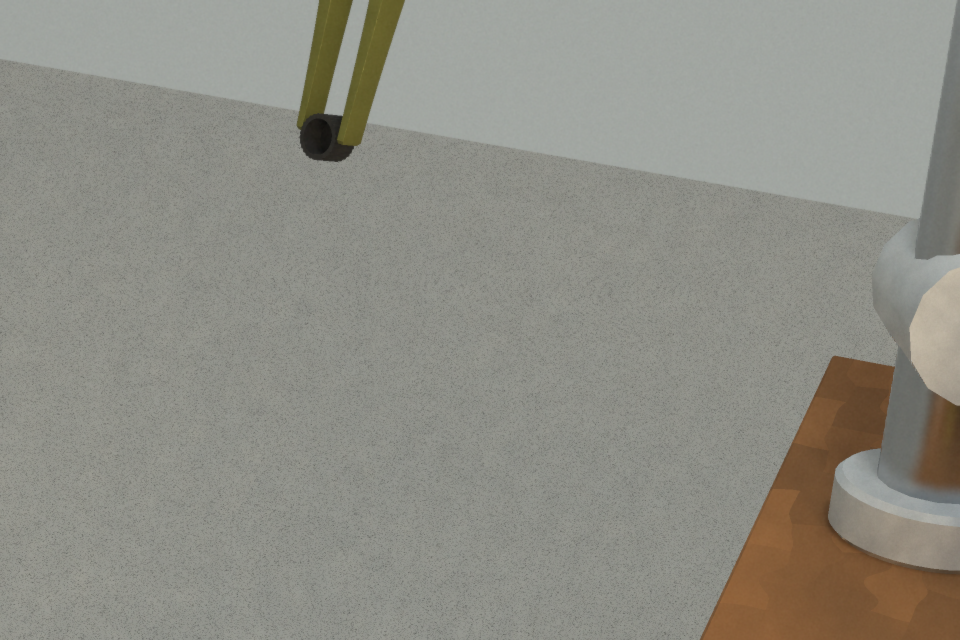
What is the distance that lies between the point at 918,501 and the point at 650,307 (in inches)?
128.34

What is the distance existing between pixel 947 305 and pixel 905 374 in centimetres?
6.5

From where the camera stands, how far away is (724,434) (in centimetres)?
418.3

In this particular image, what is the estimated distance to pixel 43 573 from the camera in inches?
133.99

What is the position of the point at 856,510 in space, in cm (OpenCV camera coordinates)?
(21.7, 11.0, 152.5)

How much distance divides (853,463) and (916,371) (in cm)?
9.0

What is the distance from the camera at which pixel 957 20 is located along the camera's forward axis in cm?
146.2

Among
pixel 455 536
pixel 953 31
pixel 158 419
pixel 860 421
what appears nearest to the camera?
pixel 953 31

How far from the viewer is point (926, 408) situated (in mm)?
1508

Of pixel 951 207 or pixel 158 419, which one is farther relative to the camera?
pixel 158 419

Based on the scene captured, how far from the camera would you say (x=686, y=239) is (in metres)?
5.228

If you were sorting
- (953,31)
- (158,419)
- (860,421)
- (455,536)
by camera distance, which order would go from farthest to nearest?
1. (158,419)
2. (455,536)
3. (860,421)
4. (953,31)

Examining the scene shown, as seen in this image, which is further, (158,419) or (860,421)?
(158,419)

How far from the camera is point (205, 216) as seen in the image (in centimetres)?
501.1

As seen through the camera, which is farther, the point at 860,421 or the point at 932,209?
the point at 860,421

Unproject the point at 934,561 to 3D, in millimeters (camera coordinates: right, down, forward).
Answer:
(259, 137, 1506)

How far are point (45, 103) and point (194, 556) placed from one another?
7.803 ft

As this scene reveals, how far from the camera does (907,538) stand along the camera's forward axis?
1506 mm

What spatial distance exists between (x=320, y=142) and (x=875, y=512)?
0.380 m

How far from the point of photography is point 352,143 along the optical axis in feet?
4.750

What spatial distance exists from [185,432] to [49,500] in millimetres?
347

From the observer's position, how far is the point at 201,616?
333.4cm

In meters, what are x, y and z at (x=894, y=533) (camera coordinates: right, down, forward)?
(0.236, 0.122, 1.509)
